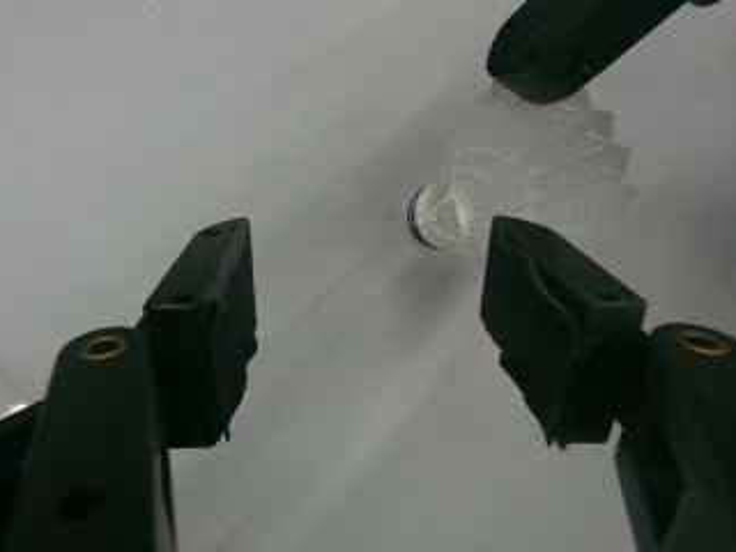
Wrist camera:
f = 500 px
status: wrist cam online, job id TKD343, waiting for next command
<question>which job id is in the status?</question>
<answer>The job id is TKD343.</answer>
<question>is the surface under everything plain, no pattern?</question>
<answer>yes, it's plain</answer>
<question>Pixel <311, 54> or pixel <583, 152>, which one's closer?</question>
<answer>pixel <583, 152></answer>
<question>Which sits further from the lens, pixel <5, 353> or pixel <647, 224>?</question>
<answer>pixel <647, 224></answer>
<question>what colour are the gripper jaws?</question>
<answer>black, or very dark green</answer>
<question>what's the real distance pixel <530, 155> to the shuttlecock seen at <541, 173>
Report lengths in cm.</question>
<answer>0.7 cm</answer>
<question>From where the camera sits, does the shuttlecock seen at <541, 173> lie nearer than pixel <336, 86>? Answer yes or no.</question>
<answer>yes</answer>
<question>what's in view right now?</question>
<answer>shuttlecock, dark gripper fingers, plain pale surface</answer>
